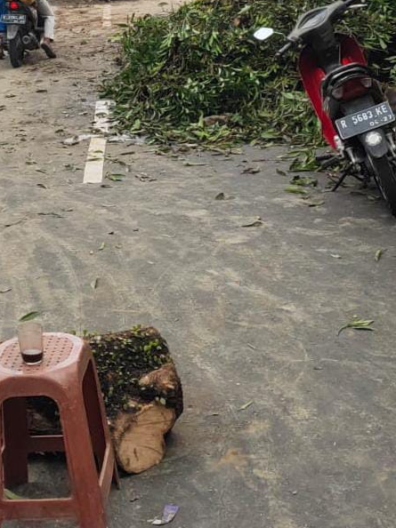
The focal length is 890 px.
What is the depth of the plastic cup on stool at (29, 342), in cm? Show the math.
Edge pixels: (29, 320), (31, 364)
Actual span across the view ≈ 14.0 cm
Span in pixels = √((31 − 29)² + (364 − 320)²) = 44 px
Distance = focal length × actual span / span in pixels = 890 × 14.0 / 44 = 283.2 cm
